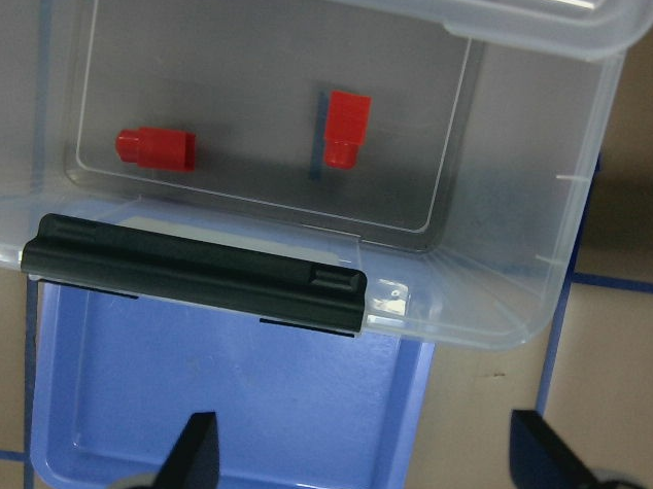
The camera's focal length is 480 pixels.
the spot at pixel (273,221) camera depth (centimeters) = 42
the spot at pixel (61,232) camera distance (centimeters) = 25
estimated depth of the spot at pixel (145,370) (centimeters) = 43
range the spot at pixel (81,408) to the spot at pixel (61,232) (centimeters) = 26
depth of the spot at pixel (81,408) (centimeters) = 44
